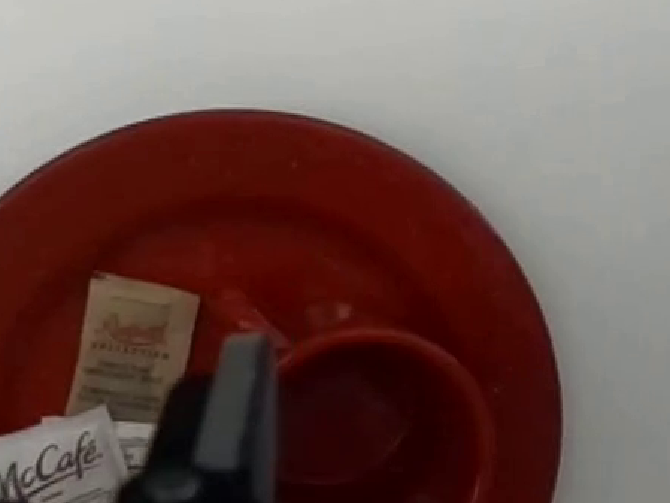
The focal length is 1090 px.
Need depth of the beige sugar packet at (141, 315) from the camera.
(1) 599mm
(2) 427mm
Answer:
(2) 427mm
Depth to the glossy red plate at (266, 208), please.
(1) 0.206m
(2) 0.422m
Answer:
(2) 0.422m
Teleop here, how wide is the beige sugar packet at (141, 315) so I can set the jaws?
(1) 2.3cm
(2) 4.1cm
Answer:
(2) 4.1cm
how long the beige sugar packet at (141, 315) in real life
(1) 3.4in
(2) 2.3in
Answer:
(2) 2.3in
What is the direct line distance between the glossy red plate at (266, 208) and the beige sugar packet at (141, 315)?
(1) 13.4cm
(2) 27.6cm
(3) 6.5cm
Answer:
(3) 6.5cm
